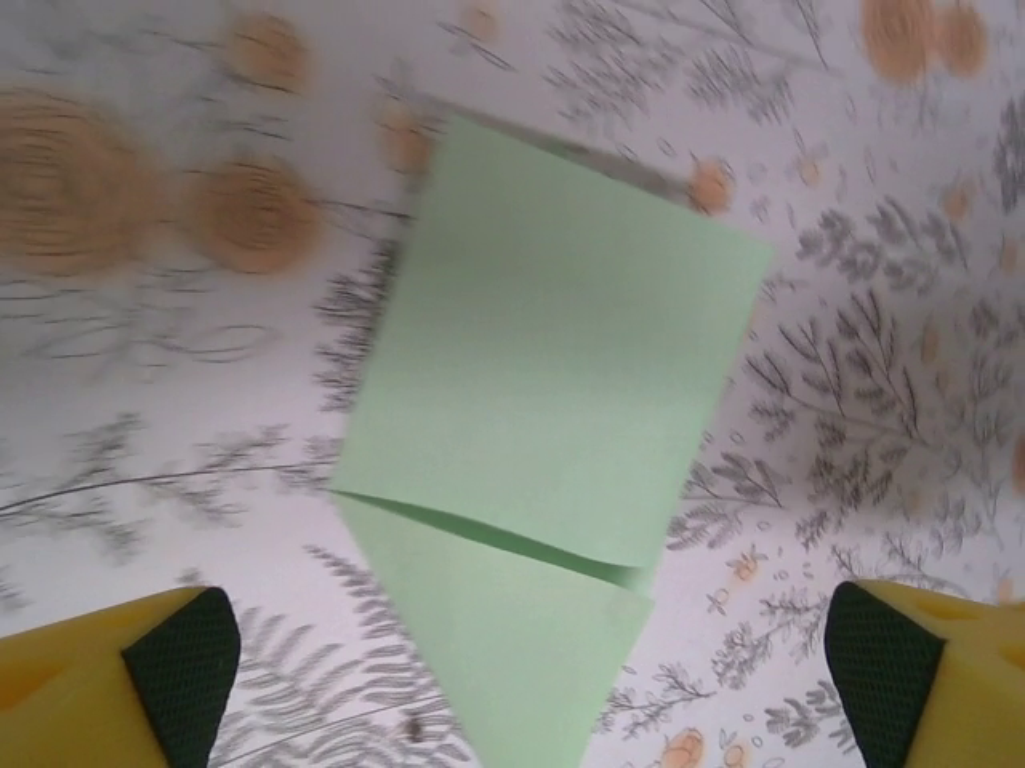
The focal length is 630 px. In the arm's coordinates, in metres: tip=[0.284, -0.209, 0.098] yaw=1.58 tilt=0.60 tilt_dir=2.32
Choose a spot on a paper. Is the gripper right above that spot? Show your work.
Paper: at (545, 402)
Spot straight below the gripper: (387, 497)
Offset right in the image ≈ 0.046 m
Offset up in the image ≈ 0.025 m
Image right, in the arm's axes = (cos(yaw), sin(yaw)) = (cos(1.58), sin(1.58)) = (-0.009, 1.000)
Image up, in the arm's axes = (-sin(yaw), cos(yaw)) = (-1.000, -0.009)
Move = offset right * image right + offset up * image up = 0.046 * (-0.009, 1.000) + 0.025 * (-1.000, -0.009) = (-0.025, 0.046) m
Target = tip + move = (0.284, -0.209) + (-0.025, 0.046) = (0.259, -0.163) m
Length of the move = sqrt((-0.025)^2 + 0.046^2) = 0.052 m
Lined up (within 0.02 m)? 0.052 >= 0.02, so no
